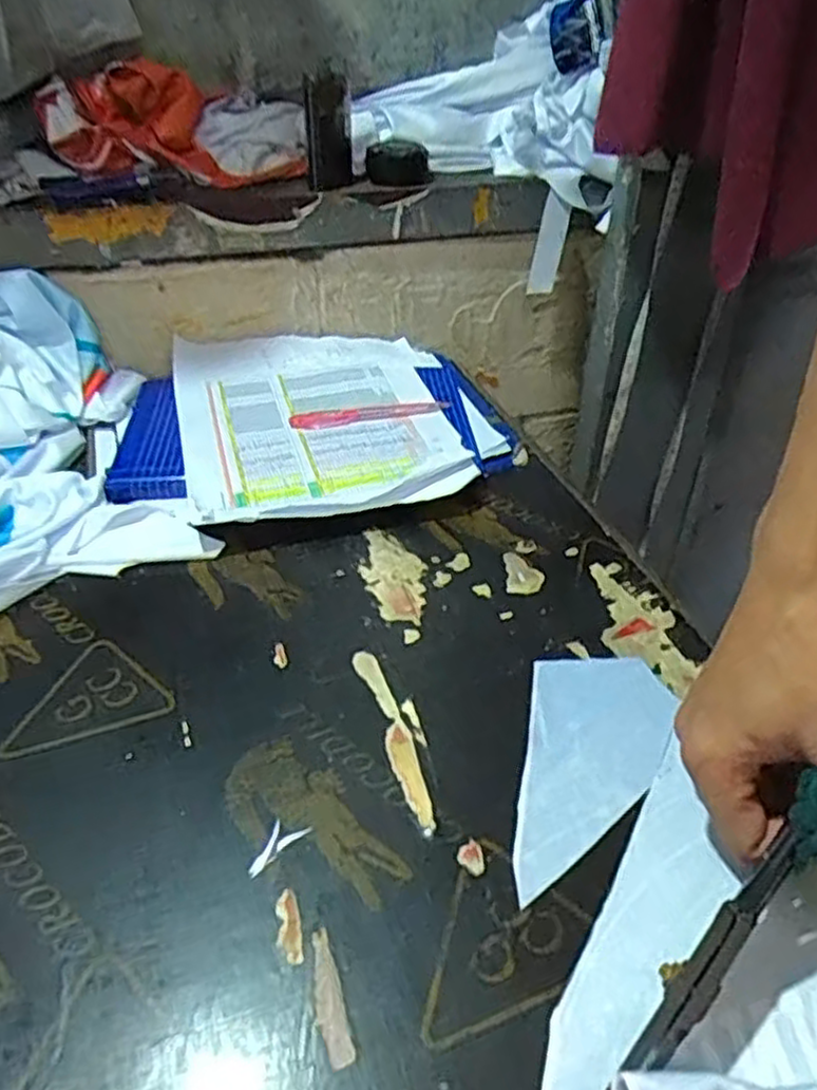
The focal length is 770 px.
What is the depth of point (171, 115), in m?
0.634
